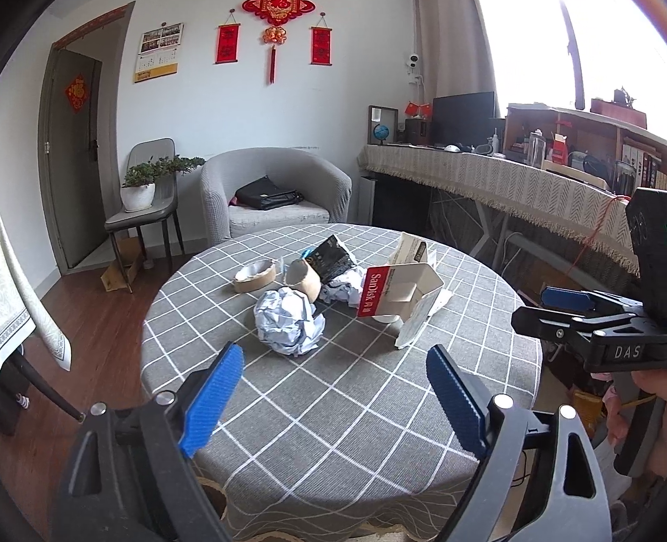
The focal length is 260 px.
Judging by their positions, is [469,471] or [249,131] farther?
[249,131]

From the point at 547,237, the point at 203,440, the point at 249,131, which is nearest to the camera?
the point at 203,440

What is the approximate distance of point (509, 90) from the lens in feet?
2.92

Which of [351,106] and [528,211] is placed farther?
[351,106]

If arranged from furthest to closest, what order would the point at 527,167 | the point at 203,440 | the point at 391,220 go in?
the point at 391,220, the point at 527,167, the point at 203,440

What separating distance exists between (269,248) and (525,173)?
815 millimetres

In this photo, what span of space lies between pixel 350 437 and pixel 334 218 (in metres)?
1.17

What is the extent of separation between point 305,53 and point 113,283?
6.287 ft

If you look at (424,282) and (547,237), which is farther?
(547,237)

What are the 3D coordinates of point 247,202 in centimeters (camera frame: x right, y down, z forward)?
(-45.8, -36.8, 130.6)

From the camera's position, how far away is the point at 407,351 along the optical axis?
0.709ft

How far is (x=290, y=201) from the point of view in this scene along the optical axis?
1.32 m

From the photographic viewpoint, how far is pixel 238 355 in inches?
4.23

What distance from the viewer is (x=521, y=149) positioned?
33.81 inches

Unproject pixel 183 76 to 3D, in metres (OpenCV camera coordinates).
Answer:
(-0.949, -1.247, 1.100)

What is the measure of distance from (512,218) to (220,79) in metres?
1.83

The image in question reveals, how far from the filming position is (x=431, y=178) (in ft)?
3.68

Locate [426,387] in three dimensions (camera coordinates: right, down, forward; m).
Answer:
(0.073, 0.090, 0.179)

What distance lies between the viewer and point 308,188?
136.3cm

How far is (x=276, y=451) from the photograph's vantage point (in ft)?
0.43

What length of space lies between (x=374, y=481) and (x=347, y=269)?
0.646 ft

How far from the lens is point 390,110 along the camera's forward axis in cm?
160.8

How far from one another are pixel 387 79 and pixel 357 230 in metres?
1.69
